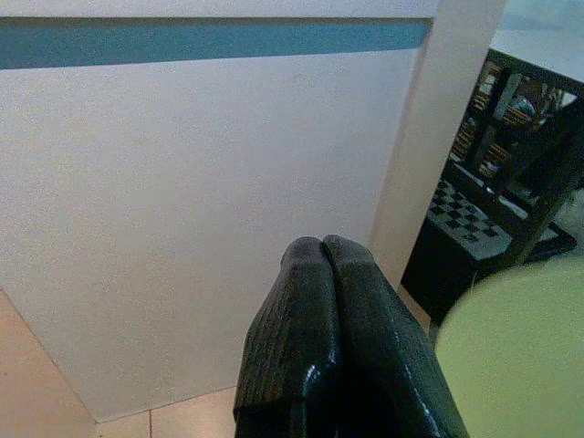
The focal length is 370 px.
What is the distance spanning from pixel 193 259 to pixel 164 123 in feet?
0.724

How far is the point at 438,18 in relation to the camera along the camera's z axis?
1.420ft

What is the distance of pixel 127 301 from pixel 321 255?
564 mm

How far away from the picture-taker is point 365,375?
2.28 inches

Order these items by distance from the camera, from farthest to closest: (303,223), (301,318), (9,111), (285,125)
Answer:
1. (303,223)
2. (285,125)
3. (9,111)
4. (301,318)

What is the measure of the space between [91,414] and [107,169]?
1.998 feet

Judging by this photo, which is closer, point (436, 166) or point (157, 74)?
point (157, 74)

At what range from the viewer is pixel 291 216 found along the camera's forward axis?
56.9 centimetres

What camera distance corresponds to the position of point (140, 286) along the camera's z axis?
558mm

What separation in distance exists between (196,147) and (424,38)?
0.303m

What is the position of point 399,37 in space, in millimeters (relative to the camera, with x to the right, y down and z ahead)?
(120, -214, 436)

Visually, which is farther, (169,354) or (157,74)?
(169,354)

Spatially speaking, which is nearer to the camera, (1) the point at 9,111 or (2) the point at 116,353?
(1) the point at 9,111

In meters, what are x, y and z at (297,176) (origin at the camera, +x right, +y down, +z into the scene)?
(0.002, -0.061, 0.522)

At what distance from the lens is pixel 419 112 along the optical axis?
519 mm

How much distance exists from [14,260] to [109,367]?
0.304 m

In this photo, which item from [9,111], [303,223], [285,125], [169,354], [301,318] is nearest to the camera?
[301,318]

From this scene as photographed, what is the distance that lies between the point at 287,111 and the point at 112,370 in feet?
1.873

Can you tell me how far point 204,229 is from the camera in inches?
20.80

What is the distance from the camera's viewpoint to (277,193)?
1.741 feet

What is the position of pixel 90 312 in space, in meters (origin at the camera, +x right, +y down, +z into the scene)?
(-0.309, 0.138, 0.560)

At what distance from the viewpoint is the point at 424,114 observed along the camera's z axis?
52.5 cm

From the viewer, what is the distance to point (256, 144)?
467 mm
